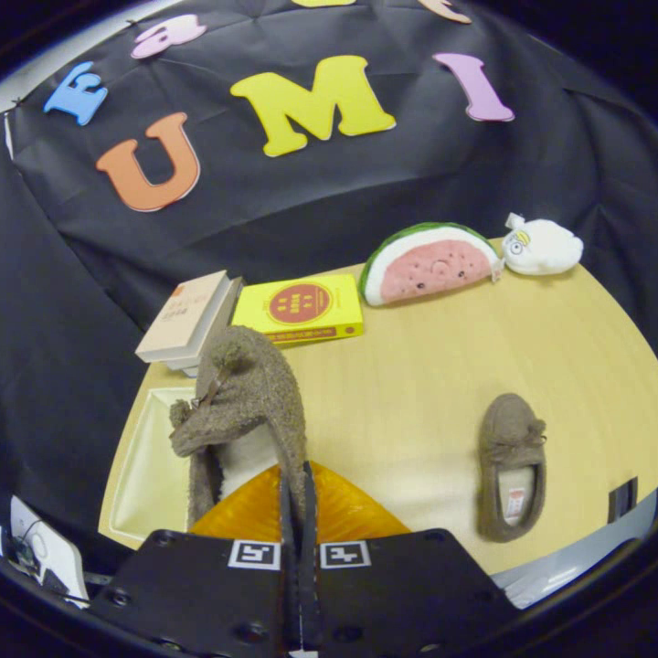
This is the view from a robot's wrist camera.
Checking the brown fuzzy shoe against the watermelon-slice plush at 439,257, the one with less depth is the brown fuzzy shoe.
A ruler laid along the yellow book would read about 26.7 cm.
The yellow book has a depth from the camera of 59.9 cm.
